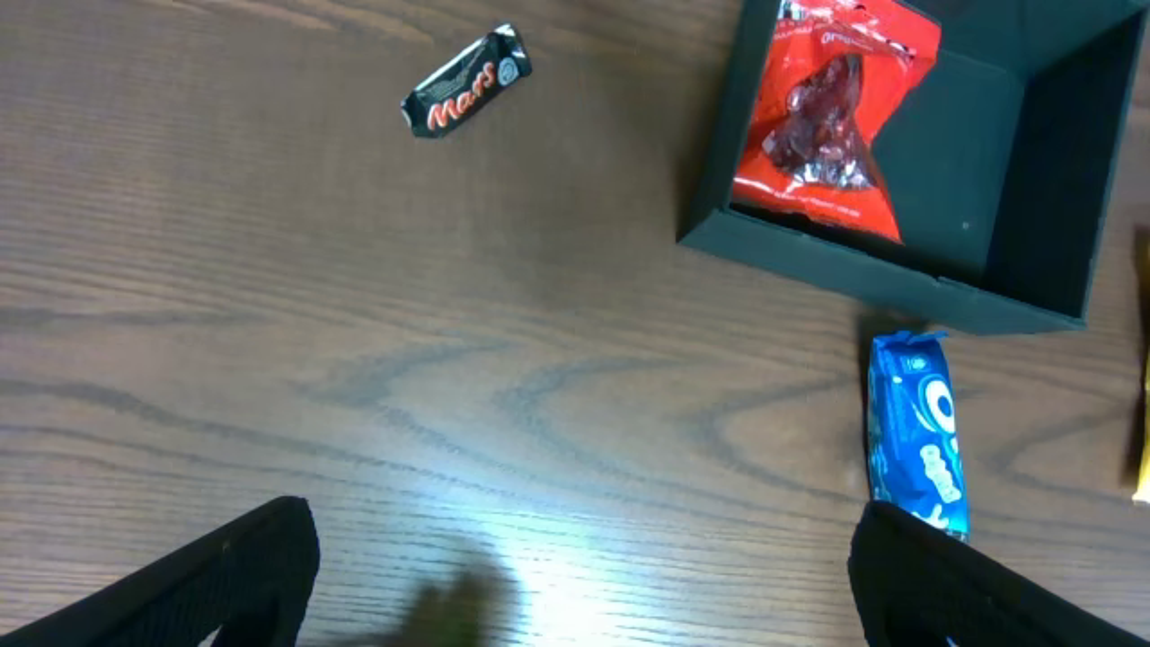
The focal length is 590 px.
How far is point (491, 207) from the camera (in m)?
0.354
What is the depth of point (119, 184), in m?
0.339
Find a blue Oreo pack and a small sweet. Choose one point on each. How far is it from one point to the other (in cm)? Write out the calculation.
Blue Oreo pack: at (911, 432), depth ≈ 32.3 cm
Small sweet: at (489, 65), depth ≈ 33.7 cm
Offset across the image ≈ 31.7 cm
Depth offset = 33.7 - 32.3 = 1.4 cm
Distance = √(offset across the image² + depth offset²) = √(31.7² + 1.4²) = 31.7 cm
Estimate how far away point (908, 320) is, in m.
0.366
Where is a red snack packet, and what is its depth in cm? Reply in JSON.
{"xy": [852, 47], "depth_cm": 32.8}
